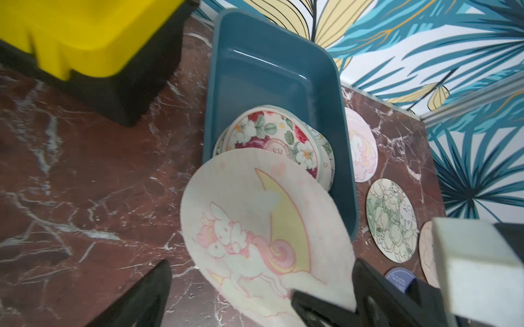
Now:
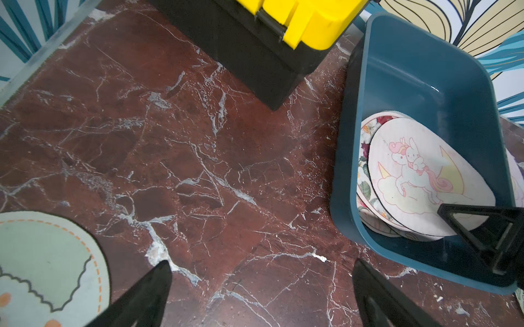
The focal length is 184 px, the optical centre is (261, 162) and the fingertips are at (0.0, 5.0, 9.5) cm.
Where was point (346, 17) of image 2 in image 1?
[107, 44]
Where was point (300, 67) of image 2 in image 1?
[101, 93]
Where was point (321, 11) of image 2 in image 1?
[67, 41]
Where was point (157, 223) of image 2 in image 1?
out of view
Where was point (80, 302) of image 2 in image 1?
out of view
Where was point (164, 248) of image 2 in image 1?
out of view
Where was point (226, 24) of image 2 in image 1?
out of view
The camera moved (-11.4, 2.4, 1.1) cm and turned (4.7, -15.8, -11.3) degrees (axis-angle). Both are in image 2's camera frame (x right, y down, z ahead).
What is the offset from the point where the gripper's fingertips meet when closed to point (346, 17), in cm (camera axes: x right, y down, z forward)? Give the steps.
In image 1: (107, 44)
Lens distortion: small
Corrected for the turn = (107, 44) rotated by (-4.7, 15.8, 11.3) degrees = (202, 61)
Shift in x = 202 − 346 = -144 px
Pixels from centre = 202 − 261 = -59 px
Depth = (focal length × move right − pixels from centre × move ahead) ÷ shift = (184 × (-11.4) − (-59) × 1.1) ÷ (-144) = (-2097.6 − (-64.9)) ÷ (-144) = -2032.7 ÷ (-144) = 14.1 cm
Right of the camera ≈ 6.6 cm
Down from the camera ≈ -10.5 cm
Offset = (right, down, depth) − fingertips = (6.6, -10.5, 14.1) − (0.0, 5.0, 9.5) = (6.6, -15.5, 4.6) cm
Would the fingertips close on that exact spot? no
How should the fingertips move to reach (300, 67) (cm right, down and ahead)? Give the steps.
In image 1: (101, 93)
Lens distortion: small
Corrected for the turn = (101, 93) rotated by (-4.7, 15.8, 11.3) degrees = (188, 99)
Shift in x = 188 − 300 = -112 px
Pixels from centre = 188 − 261 = -73 px
Depth = (focal length × move right − pixels from centre × move ahead) ÷ shift = (184 × (-11.4) − (-73) × 1.1) ÷ (-112) = (-2097.6 − (-80.3)) ÷ (-112) = -2017.3 ÷ (-112) = 18.0 cm
Right of the camera ≈ 3.8 cm
Down from the camera ≈ -8.8 cm
Offset = (right, down, depth) − fingertips = (3.8, -8.8, 18.0) − (0.0, 5.0, 9.5) = (3.8, -13.8, 8.5) cm
Would the fingertips close on that exact spot? no
